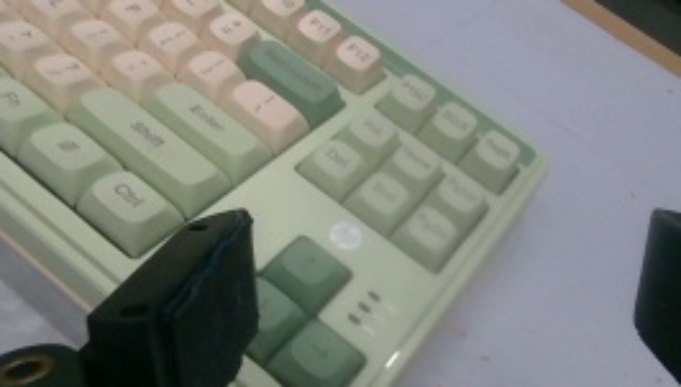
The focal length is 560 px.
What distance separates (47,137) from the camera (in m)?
0.165

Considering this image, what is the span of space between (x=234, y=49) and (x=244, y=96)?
0.024 m

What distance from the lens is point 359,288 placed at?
0.535ft

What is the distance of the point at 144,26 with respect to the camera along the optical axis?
8.14 inches

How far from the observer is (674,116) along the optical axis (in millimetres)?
340

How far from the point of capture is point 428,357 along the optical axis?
0.593 ft

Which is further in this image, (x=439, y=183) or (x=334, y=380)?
(x=439, y=183)

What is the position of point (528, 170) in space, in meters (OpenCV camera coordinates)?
(0.074, -0.009, 0.211)

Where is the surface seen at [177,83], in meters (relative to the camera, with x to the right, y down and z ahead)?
(-0.052, -0.035, 0.191)

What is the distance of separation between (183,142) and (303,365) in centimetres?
7.8

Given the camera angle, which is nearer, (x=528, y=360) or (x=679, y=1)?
(x=528, y=360)

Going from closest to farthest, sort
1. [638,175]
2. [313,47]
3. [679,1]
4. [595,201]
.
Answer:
[313,47] < [595,201] < [638,175] < [679,1]

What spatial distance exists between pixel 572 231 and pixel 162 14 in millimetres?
189

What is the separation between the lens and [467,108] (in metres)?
0.230

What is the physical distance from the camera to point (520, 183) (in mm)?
206

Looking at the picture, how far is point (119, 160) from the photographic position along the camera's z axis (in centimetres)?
17.3
